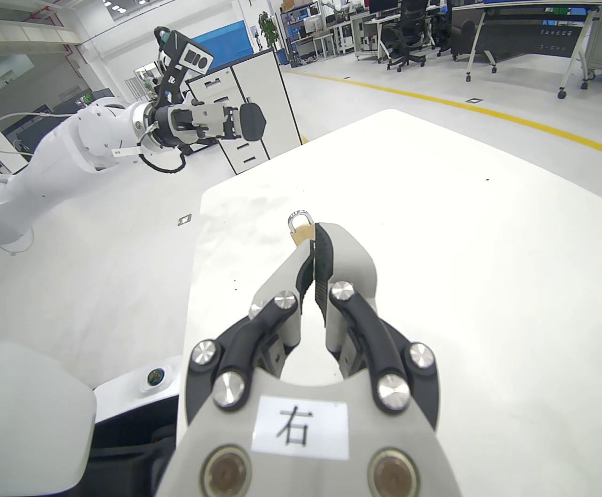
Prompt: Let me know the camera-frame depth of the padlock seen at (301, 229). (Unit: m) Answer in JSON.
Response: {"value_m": 0.355}

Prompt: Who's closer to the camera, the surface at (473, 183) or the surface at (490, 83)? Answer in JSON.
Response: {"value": "surface at (473, 183)"}

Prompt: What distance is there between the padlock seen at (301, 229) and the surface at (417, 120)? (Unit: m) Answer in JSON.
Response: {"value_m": 0.417}

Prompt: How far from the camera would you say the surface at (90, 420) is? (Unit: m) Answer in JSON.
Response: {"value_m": 0.266}

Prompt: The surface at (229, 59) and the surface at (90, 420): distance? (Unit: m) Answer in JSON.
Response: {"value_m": 2.369}

